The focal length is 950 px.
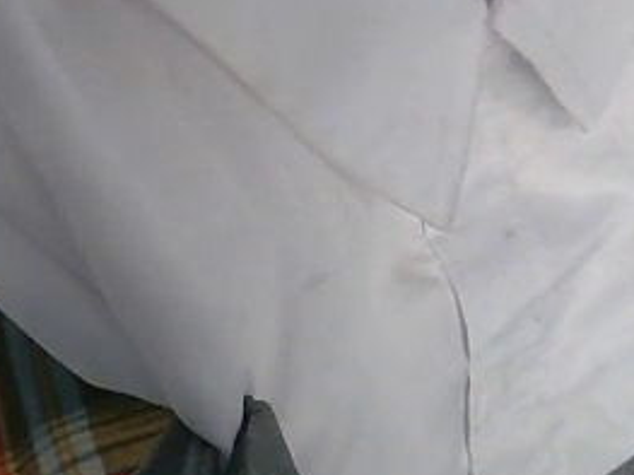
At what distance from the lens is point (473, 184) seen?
19.9cm

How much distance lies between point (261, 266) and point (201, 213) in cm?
1.6

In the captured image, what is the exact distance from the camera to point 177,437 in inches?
4.71

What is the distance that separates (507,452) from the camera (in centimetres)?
22.5

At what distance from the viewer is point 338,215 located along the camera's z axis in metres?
0.181

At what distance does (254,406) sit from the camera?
136 millimetres

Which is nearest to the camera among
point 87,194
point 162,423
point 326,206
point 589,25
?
point 87,194

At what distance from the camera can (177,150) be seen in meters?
0.158

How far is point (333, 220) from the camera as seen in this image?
0.180 metres

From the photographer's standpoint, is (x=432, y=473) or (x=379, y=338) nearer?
(x=379, y=338)

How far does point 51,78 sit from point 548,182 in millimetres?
113

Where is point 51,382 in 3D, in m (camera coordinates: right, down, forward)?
(-0.079, 0.043, 0.276)

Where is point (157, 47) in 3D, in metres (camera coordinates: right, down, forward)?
(-0.027, -0.032, 0.160)

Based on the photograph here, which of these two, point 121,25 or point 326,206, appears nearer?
point 121,25

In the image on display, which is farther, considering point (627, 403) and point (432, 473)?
point (627, 403)

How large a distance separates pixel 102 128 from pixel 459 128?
0.070 m

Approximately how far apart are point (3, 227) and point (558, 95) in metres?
0.115

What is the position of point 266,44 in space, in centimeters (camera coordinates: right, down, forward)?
(-0.9, -3.3, 16.4)

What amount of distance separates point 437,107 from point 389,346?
1.94 inches

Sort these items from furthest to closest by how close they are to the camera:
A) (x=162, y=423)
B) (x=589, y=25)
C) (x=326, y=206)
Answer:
1. (x=162, y=423)
2. (x=589, y=25)
3. (x=326, y=206)

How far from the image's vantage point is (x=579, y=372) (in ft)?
0.750

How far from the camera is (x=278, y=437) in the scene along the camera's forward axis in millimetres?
122
